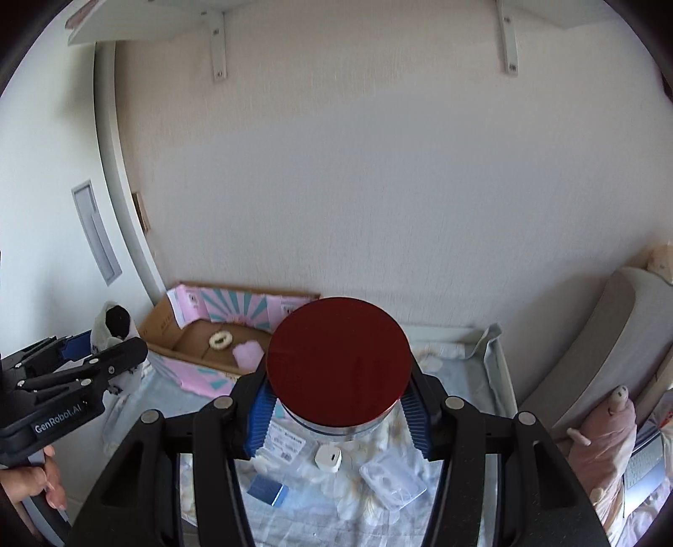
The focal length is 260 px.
**I wonder if pixel (x=503, y=216) is further away from the camera than pixel (x=206, y=188). Return JSON.**
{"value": false}

**Is the camera more than 30 centimeters away from pixel (x=239, y=313)? Return JSON.**
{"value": true}

**i need the depth for pixel (x=518, y=259)
Answer in cm. Return JSON.**
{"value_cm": 29.7}

**Which is the more distant of pixel (x=385, y=97) and pixel (x=535, y=254)? Return JSON.**
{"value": "pixel (x=535, y=254)"}

**Say the depth of pixel (x=214, y=168). Answer in cm. Return JSON.**
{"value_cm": 32.0}

**Length of the straight line joining pixel (x=385, y=97) and pixel (x=206, y=188)? Answer in cm. Return JSON.**
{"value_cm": 28.3}

